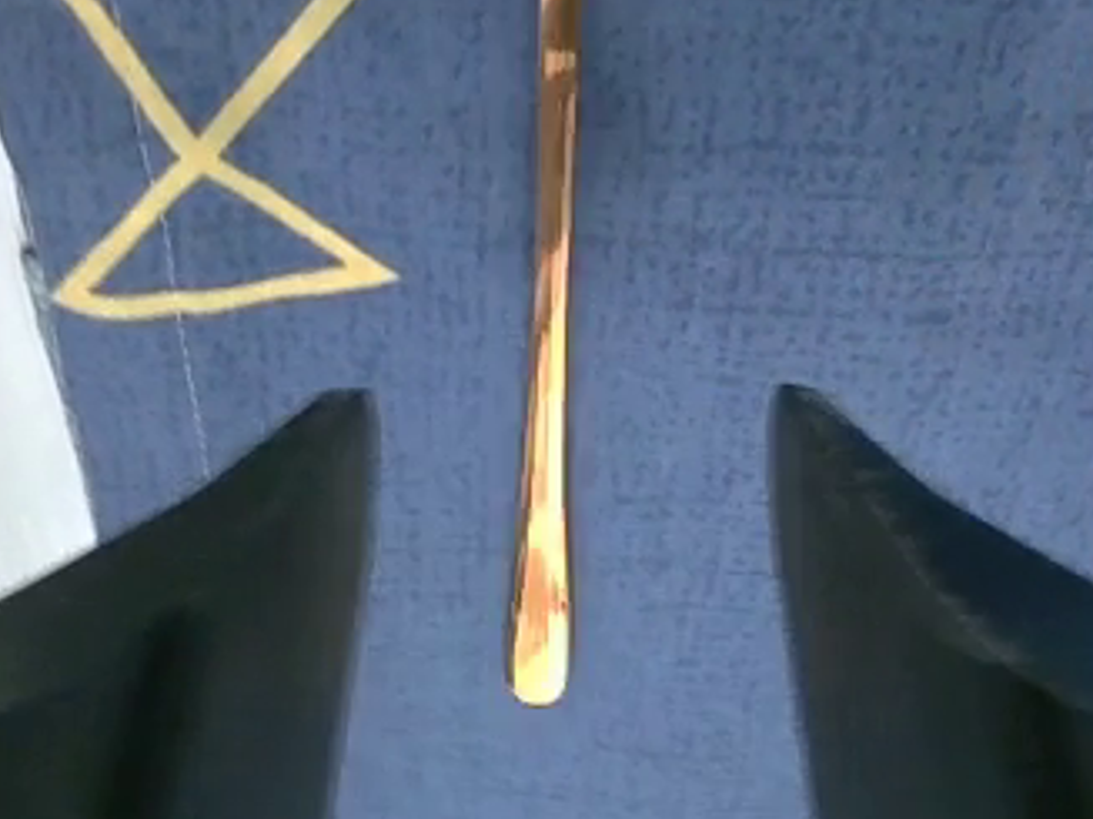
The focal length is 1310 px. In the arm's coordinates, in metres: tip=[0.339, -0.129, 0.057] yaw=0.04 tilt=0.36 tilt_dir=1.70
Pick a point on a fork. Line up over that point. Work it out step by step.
Fork: at (549, 122)
Where the gripper would land: (578, 260)
Error right in the image ≈ -0.004 m
Error up in the image ≈ 0.021 m
Image right, in the arm's axes = (cos(yaw), sin(yaw)) = (cos(0.04), sin(0.04)) = (0.999, 0.040)
Image up, in the arm's axes = (-sin(yaw), cos(yaw)) = (-0.040, 0.999)
Move = error right × image right + error up × image up = -0.004 × (0.999, 0.040) + 0.021 × (-0.040, 0.999) = (-0.005, 0.021) m
New position = tip + move = (0.339, -0.129) + (-0.005, 0.021) = (0.334, -0.108) m
Distance to move = √((-0.005)² + 0.021²) = 0.022 m
Already lined up (within 0.02 m)? 0.022 ≥ 0.02, so no
